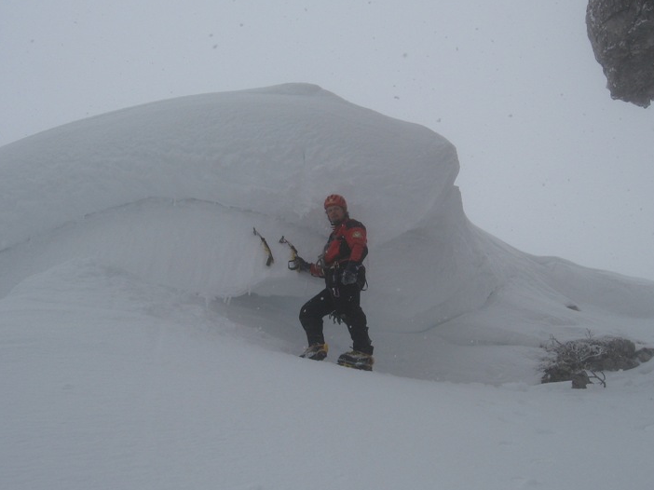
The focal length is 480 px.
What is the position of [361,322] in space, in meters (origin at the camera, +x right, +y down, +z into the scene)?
(0.38, 0.84, 5.20)

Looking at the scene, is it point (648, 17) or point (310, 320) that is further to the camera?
point (648, 17)

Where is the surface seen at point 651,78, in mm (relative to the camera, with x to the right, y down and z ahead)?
(5411, -2773, 8248)

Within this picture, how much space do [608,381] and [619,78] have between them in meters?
5.45

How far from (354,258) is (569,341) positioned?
11.5 ft

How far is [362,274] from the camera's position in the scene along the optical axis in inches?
205

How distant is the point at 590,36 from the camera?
865 centimetres

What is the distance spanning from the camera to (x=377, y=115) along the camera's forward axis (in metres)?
6.95

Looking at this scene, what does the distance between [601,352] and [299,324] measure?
12.3 ft

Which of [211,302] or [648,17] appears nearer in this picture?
[211,302]

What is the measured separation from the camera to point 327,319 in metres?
6.27

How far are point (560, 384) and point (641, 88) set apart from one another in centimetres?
599

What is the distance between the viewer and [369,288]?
606 centimetres

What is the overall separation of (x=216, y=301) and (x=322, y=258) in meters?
1.27

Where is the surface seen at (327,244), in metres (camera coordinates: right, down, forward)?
(0.00, -0.01, 5.23)

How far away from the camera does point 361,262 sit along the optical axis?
4.95 metres

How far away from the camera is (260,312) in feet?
19.0

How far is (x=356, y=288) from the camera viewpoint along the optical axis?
5.19m

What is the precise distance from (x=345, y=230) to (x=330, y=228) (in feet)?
1.95

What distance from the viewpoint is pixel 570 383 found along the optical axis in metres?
5.19
